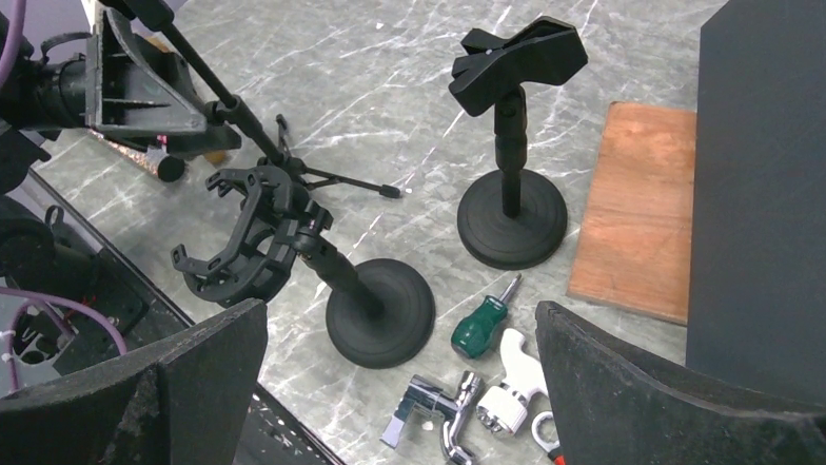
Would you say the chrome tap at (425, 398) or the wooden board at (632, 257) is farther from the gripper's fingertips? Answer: The wooden board.
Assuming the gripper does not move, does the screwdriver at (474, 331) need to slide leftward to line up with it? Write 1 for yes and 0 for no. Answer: 1
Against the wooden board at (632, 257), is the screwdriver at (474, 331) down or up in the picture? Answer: Down.
